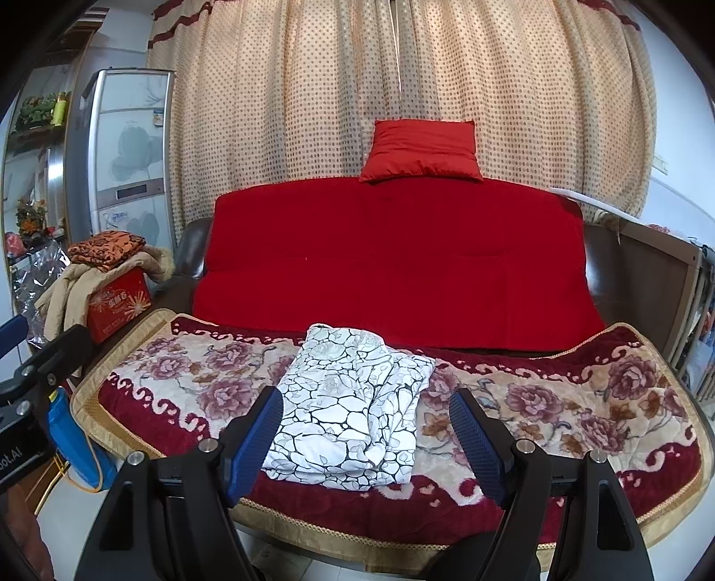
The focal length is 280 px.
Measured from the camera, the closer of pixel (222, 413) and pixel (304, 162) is pixel (222, 413).
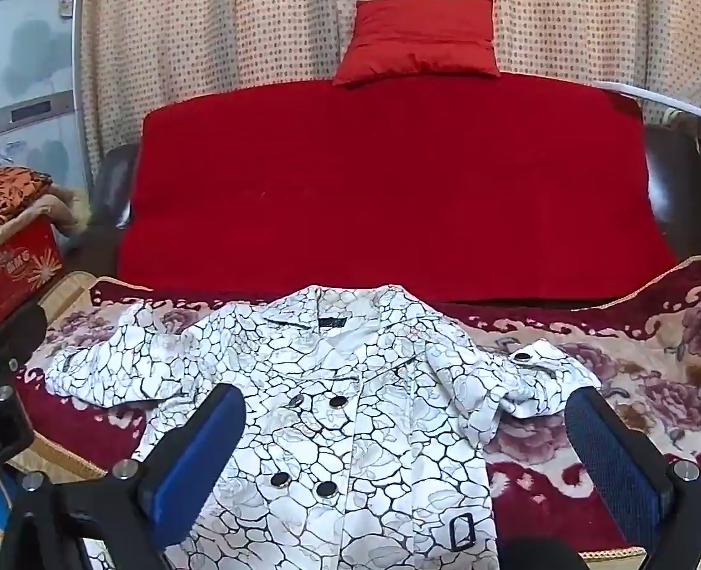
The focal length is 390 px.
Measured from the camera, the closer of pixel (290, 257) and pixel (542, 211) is pixel (542, 211).
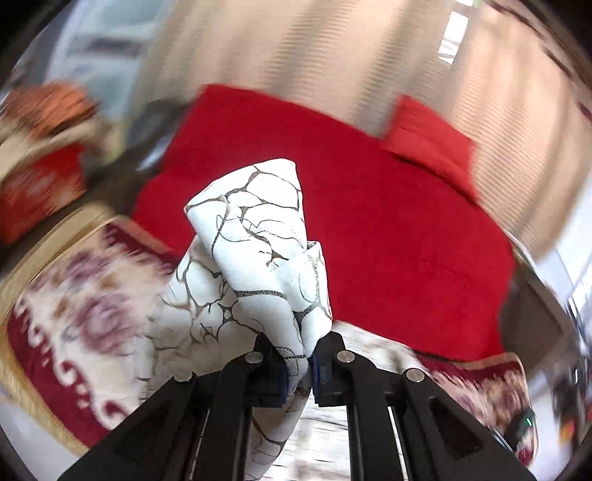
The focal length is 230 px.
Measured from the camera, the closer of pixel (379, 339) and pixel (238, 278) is pixel (238, 278).
